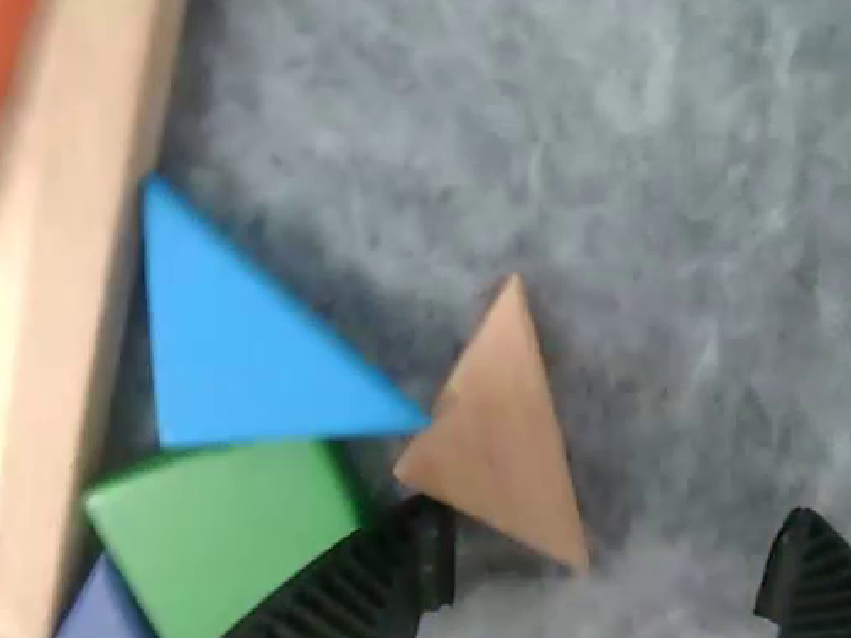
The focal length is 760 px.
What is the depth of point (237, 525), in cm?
11.2
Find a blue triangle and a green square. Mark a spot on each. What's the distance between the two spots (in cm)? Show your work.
Blue triangle: pixel (249, 367), depth ~ 10.2 cm
Green square: pixel (206, 529), depth ~ 11.2 cm
Gap in the image plane ~ 2.5 cm
Depth gap = 11.2 - 10.2 = 1.0 cm
Straight-line distance = sqrt(gap in the image plane**2 + depth gap**2) = sqrt(2.5**2 + 1.0**2) = 2.7 cm
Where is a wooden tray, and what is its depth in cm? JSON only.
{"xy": [46, 270], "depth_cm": 10.3}
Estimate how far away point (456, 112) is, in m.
0.103
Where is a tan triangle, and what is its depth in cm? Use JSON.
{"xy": [488, 456], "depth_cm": 11.2}
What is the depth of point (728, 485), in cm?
12.1
